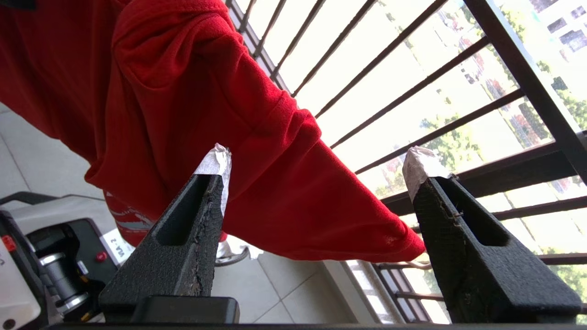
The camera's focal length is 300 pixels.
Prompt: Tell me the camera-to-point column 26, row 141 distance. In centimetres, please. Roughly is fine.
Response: 119

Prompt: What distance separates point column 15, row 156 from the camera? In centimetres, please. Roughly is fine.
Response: 116

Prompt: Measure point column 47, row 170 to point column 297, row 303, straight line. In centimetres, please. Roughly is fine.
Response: 119

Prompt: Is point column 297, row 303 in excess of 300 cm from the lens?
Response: No.

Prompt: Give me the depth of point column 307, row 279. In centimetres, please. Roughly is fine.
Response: 139

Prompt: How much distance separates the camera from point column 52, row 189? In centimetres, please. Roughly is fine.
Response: 116

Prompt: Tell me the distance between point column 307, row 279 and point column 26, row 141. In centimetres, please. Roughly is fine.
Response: 133

